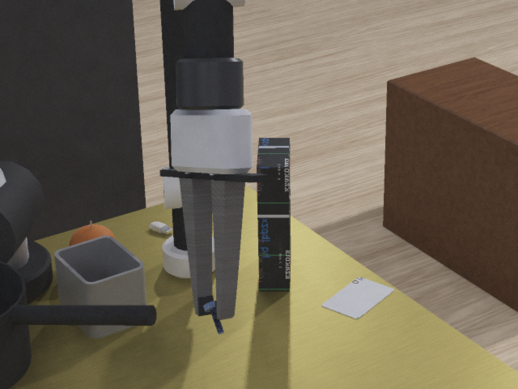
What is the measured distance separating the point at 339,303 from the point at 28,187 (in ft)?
1.356

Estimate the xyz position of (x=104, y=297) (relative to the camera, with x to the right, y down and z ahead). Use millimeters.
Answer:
(-182, 121, 1474)

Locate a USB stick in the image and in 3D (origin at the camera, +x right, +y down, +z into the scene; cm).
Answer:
[160,228], at (-13.5, 4.6, 172.0)

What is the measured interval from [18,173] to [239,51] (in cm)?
285.6

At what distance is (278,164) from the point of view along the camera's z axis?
151.0cm

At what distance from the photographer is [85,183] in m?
2.135

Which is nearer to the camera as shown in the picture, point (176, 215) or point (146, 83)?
point (176, 215)

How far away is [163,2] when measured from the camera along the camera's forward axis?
1.475 meters

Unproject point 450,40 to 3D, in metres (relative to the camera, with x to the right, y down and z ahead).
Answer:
(0.677, -0.546, 4.444)

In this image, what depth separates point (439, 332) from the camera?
148.9 cm

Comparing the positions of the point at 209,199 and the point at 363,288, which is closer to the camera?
the point at 209,199

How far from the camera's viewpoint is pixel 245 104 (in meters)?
3.953

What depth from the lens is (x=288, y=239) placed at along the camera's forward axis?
1.547m

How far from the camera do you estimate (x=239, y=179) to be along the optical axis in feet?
3.397

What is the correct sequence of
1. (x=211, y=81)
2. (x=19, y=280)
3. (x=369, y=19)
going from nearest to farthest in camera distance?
(x=211, y=81), (x=19, y=280), (x=369, y=19)

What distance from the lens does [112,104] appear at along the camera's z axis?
2.106 meters

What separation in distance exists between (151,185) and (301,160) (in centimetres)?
44.2

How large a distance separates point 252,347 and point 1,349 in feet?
0.951

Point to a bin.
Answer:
(95, 267)
